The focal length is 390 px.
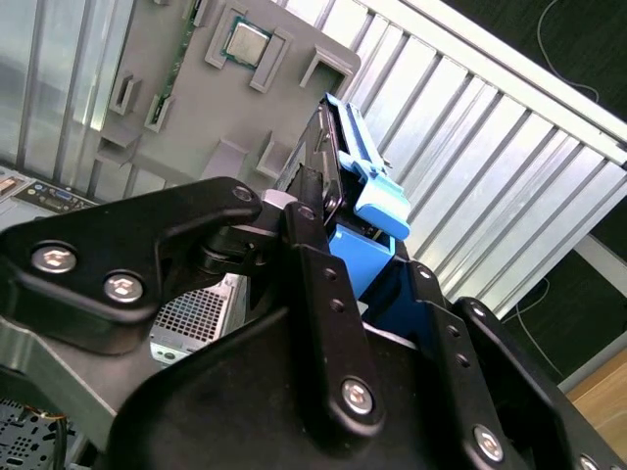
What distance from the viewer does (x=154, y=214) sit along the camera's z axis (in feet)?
0.28

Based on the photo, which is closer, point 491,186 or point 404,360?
point 404,360

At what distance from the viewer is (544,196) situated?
46.5 centimetres

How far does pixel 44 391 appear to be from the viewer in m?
0.07

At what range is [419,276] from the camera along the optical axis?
4.71 inches

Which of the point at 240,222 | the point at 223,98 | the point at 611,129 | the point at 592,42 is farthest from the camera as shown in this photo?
the point at 592,42

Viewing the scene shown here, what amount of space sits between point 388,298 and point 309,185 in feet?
0.17

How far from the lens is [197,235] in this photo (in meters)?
0.09

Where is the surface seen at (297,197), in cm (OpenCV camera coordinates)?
(-0.5, -1.3, 13.8)

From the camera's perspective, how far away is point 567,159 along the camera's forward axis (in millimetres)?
441

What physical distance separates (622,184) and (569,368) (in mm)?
1693

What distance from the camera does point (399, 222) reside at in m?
0.13

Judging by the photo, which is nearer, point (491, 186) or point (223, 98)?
point (223, 98)

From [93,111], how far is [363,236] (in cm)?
40.0

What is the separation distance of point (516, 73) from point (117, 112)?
405 millimetres

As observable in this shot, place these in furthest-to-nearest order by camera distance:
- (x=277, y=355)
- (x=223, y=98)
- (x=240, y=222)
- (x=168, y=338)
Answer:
(x=223, y=98) → (x=168, y=338) → (x=240, y=222) → (x=277, y=355)

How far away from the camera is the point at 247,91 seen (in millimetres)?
394

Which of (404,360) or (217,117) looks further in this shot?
(217,117)

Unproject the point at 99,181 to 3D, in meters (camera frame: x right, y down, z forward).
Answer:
(-0.249, -0.060, 0.450)

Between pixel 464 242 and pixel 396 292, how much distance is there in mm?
414

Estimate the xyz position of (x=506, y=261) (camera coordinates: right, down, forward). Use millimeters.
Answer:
(260, 39, 513)

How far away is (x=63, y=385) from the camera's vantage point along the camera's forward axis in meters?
0.06
